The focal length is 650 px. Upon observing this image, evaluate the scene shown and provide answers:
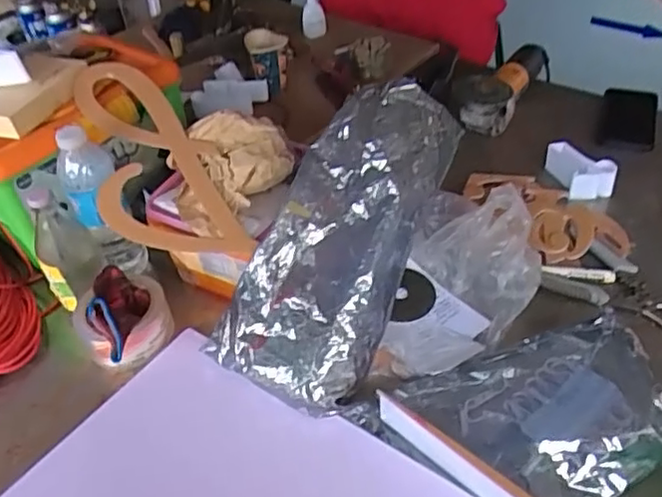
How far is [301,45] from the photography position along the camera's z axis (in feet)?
4.29

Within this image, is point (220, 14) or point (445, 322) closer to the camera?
point (445, 322)

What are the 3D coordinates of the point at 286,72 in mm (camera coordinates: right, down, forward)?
(-78, -310, 1146)

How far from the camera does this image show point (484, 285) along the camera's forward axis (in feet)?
2.46

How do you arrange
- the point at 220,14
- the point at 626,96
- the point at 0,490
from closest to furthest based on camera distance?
the point at 0,490 < the point at 626,96 < the point at 220,14

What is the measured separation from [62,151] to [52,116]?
0.331 feet

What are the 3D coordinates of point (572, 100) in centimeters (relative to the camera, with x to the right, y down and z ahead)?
(41.5, -25.4, 111.2)

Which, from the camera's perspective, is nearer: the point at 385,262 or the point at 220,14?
the point at 385,262

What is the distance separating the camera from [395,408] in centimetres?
63.8

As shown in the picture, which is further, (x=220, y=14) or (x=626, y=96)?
(x=220, y=14)

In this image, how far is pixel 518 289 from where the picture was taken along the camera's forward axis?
0.71 metres

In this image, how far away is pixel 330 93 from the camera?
1154 mm

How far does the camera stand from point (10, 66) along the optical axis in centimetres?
82.1

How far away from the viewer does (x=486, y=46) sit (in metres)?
1.52

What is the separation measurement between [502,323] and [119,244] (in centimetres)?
49.2

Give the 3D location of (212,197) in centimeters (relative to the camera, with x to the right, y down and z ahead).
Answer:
(-13.6, -5.9, 74.9)

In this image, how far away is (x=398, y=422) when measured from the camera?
639mm

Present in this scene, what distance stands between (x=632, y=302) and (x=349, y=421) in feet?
1.19

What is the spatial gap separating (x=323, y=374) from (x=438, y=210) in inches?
11.21

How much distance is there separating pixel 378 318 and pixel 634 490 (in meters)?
0.28

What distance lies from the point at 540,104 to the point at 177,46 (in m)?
0.72

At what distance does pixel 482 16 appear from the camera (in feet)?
4.78

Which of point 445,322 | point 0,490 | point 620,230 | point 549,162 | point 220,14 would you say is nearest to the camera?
point 0,490
